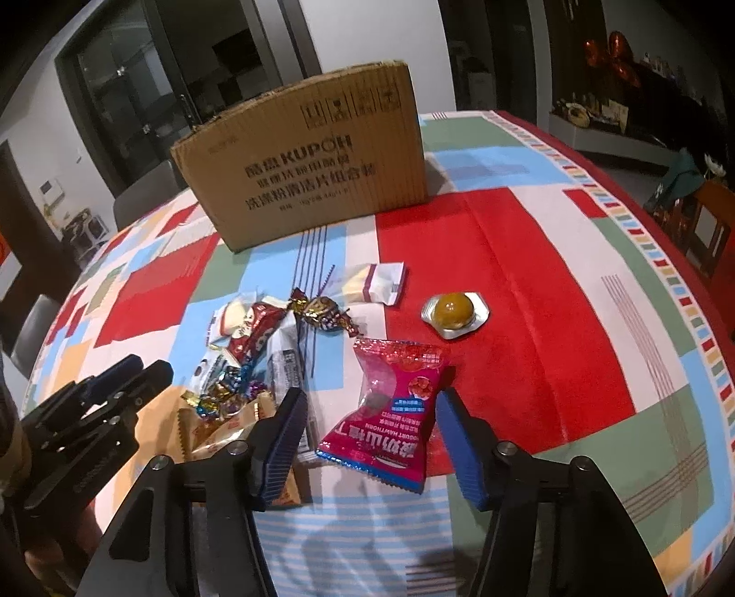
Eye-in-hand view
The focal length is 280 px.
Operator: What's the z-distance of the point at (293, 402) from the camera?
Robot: 105 mm or so.
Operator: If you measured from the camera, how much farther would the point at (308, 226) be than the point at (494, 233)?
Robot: Roughly 55 mm.
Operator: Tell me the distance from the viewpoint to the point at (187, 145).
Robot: 184 mm from the camera.
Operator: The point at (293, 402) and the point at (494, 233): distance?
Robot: 217 mm
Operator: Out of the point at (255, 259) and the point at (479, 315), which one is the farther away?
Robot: the point at (255, 259)
